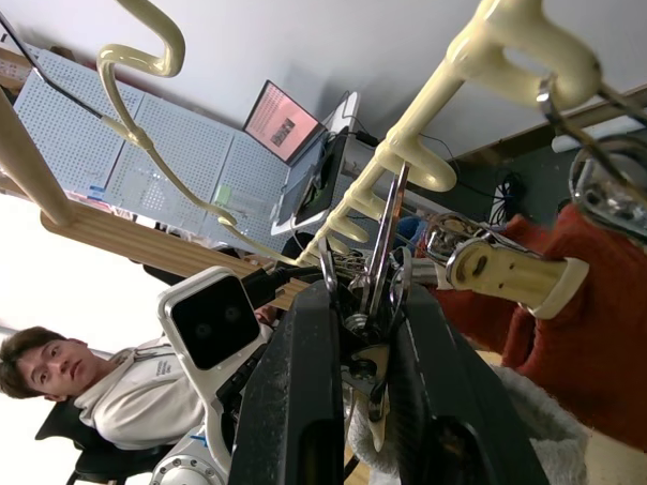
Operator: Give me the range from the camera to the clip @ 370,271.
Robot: About 0.093 meters.
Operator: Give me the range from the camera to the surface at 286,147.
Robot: About 1.607 meters.
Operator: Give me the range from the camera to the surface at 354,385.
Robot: About 0.088 meters.
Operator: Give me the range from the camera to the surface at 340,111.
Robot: About 1.326 meters.
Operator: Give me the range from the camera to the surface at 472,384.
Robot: About 0.065 meters.
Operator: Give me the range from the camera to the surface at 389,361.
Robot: About 0.083 meters.
